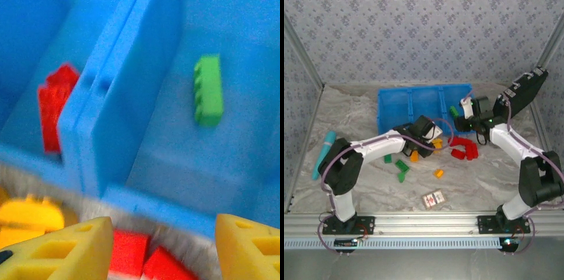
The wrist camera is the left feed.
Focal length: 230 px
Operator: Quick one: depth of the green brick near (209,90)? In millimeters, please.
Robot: 217 millimeters
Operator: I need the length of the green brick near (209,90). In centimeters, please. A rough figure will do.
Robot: 7 centimeters
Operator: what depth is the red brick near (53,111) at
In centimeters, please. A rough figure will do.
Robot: 22 centimeters
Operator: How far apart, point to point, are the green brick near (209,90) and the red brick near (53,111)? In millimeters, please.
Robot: 150 millimeters
